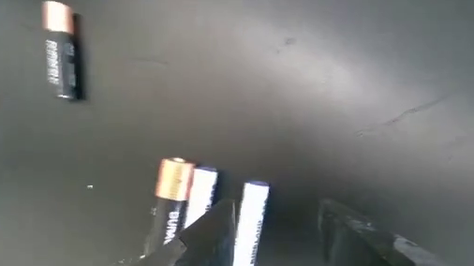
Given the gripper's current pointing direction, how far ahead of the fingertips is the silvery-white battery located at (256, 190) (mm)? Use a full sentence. Only counting the approach direction, the silvery-white battery located at (256, 190) is forward of the fingertip plane by 16 mm.
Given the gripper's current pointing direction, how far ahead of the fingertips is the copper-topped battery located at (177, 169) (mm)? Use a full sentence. Only counting the approach direction, the copper-topped battery located at (177, 169) is forward of the fingertip plane by 16 mm.
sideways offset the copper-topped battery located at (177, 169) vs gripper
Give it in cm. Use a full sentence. The horizontal offset in the image from the tool tip to the copper-topped battery located at (177, 169) is 3.7 cm left.
